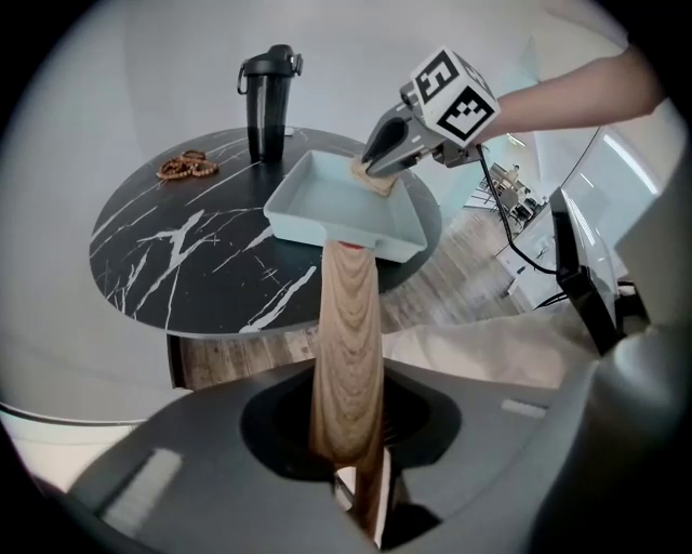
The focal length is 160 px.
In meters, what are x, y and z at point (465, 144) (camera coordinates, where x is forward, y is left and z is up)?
(0.133, -0.141, 0.154)

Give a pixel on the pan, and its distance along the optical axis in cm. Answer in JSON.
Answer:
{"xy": [335, 206], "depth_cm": 22.0}

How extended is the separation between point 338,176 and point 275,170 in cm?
11.8

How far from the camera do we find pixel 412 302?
39.06 inches

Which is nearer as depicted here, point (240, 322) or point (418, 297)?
point (240, 322)

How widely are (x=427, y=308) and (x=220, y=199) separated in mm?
1126

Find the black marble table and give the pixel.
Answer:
[183,260]

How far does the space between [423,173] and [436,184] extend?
0.791ft

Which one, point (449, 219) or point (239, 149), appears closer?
point (239, 149)

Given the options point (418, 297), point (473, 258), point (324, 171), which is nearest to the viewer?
point (324, 171)

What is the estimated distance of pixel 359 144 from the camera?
1.610 ft

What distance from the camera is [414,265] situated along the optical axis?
19.5cm

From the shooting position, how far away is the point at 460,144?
0.134 metres

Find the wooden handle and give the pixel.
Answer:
(347, 347)

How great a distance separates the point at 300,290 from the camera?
0.141 meters

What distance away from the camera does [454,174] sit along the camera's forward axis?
4.224ft

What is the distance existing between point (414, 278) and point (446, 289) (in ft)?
0.928

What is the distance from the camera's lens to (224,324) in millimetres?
109

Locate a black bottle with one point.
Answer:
(268, 102)

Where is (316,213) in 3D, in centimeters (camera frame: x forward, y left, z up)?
(20.1, 3.7, 8.1)

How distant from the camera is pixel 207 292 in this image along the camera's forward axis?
0.117 m
